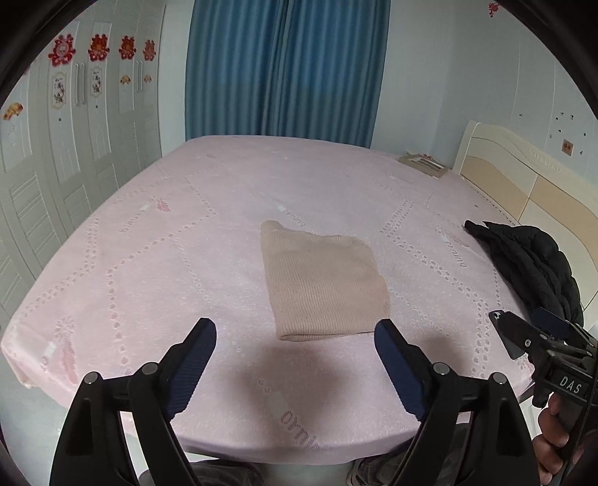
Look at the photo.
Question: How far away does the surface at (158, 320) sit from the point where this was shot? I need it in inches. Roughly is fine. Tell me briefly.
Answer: 14 inches or so.

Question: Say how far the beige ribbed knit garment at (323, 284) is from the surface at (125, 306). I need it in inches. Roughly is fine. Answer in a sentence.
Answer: The distance is about 15 inches.

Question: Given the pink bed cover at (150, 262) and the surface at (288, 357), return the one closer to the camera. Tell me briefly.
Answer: Should be the surface at (288, 357).

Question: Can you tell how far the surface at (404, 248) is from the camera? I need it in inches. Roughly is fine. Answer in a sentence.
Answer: It's 23 inches away.

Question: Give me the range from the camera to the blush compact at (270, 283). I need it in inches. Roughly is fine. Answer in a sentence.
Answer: I don't see any blush compact in this image.

